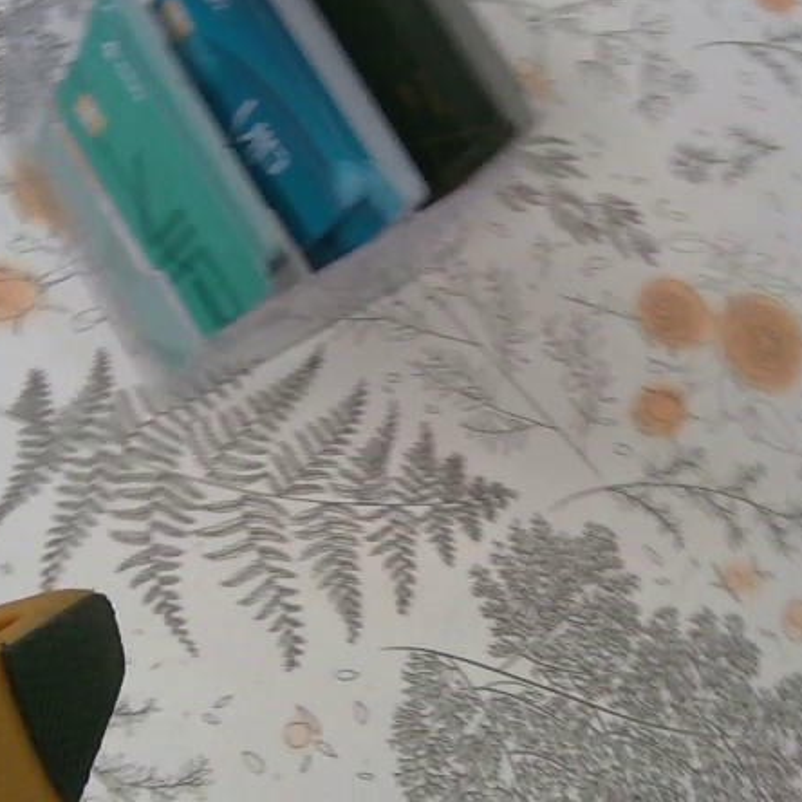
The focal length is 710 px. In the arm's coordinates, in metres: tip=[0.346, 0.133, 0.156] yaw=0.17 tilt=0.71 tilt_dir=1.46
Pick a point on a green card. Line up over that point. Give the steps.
Green card: at (163, 188)
Spot straight below the gripper: (369, 568)
Offset right in the picture ≈ -0.065 m
Offset up in the picture ≈ 0.106 m
Picture right, in the arm's axes = (cos(yaw), sin(yaw)) = (cos(0.17), sin(0.17)) = (0.986, 0.169)
Picture up, in the arm's axes = (-sin(yaw), cos(yaw)) = (-0.169, 0.986)
Move = offset right · picture right + offset up · picture up = -0.065 · (0.986, 0.169) + 0.106 · (-0.169, 0.986) = (-0.082, 0.094) m
New position = tip + move = (0.346, 0.133) + (-0.082, 0.094) = (0.264, 0.227) m
Length of the move = √((-0.082)² + 0.094²) = 0.125 m
Lined up before moving (within 0.02 m)? 0.125 ≥ 0.02, so no
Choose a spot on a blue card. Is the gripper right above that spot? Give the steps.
Blue card: at (279, 116)
Spot straight below the gripper: (369, 568)
Offset right in the picture ≈ -0.034 m
Offset up in the picture ≈ 0.123 m
Picture right, in the arm's axes = (cos(yaw), sin(yaw)) = (cos(0.17), sin(0.17)) = (0.986, 0.169)
Picture up, in the arm's axes = (-sin(yaw), cos(yaw)) = (-0.169, 0.986)
Move = offset right · picture right + offset up · picture up = -0.034 · (0.986, 0.169) + 0.123 · (-0.169, 0.986) = (-0.054, 0.116) m
New position = tip + move = (0.346, 0.133) + (-0.054, 0.116) = (0.292, 0.249) m
Length of the move = √((-0.054)² + 0.116²) = 0.128 m
Lined up (within 0.02 m)? 0.128 ≥ 0.02, so no
